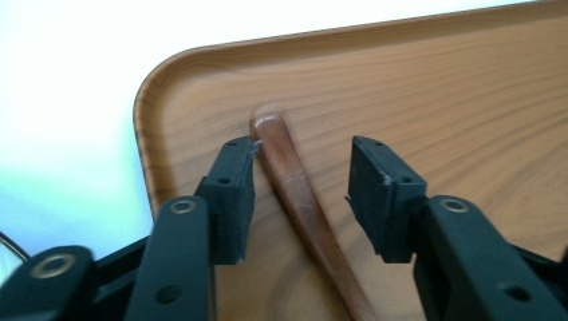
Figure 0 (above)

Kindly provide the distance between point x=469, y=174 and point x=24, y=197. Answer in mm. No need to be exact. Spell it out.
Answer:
one hundred ninety-two millimetres
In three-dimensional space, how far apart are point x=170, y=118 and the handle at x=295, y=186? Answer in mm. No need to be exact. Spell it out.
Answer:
sixty-one millimetres
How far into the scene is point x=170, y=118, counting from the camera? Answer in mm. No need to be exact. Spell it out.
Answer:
one hundred twenty-five millimetres
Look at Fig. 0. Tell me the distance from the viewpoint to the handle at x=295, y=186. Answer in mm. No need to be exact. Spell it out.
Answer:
one hundred eighteen millimetres
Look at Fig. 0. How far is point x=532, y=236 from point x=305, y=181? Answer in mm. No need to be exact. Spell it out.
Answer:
one hundred thirteen millimetres
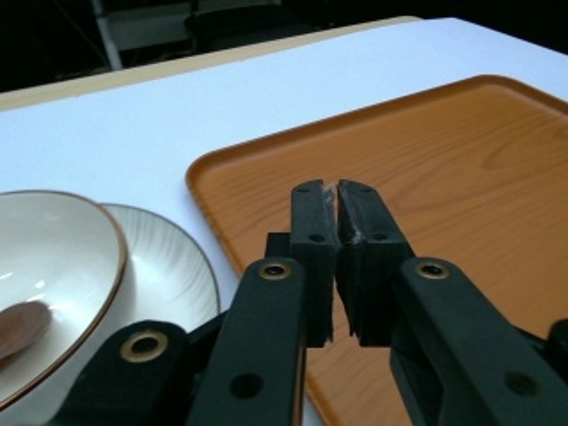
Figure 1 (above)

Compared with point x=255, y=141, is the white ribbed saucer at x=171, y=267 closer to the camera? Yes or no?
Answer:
yes
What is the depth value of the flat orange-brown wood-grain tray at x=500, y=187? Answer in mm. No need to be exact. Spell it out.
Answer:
two hundred ninety-eight millimetres
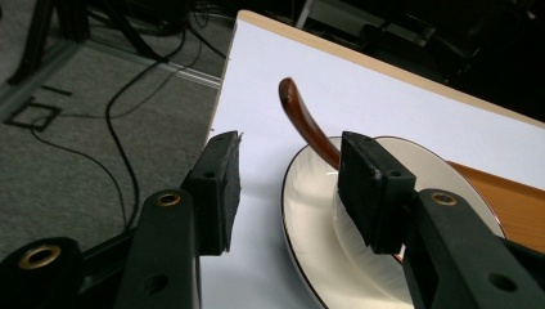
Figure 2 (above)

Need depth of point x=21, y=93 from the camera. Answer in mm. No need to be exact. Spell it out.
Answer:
nine hundred sixty-eight millimetres
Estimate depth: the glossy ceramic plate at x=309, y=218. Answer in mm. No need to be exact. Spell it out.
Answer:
two hundred seventeen millimetres
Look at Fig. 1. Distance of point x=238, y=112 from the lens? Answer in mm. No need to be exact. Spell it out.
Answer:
three hundred ninety-eight millimetres
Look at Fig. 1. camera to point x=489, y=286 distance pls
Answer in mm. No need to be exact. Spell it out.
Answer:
two hundred twenty-eight millimetres
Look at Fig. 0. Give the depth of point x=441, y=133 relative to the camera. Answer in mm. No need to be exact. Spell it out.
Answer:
one hundred fifty-one millimetres
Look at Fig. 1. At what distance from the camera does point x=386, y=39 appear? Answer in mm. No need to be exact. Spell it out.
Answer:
five hundred forty-nine millimetres
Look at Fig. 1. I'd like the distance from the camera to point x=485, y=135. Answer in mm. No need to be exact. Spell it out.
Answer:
three hundred fifty-four millimetres
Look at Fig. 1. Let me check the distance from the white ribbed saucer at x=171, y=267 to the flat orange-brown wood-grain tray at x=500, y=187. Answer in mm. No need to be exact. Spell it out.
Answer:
two hundred fifty-three millimetres
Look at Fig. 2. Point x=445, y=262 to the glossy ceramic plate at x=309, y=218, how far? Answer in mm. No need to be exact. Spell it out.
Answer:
one hundred sixty-four millimetres
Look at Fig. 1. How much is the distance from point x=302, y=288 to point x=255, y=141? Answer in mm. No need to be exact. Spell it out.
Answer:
two hundred seventy-five millimetres
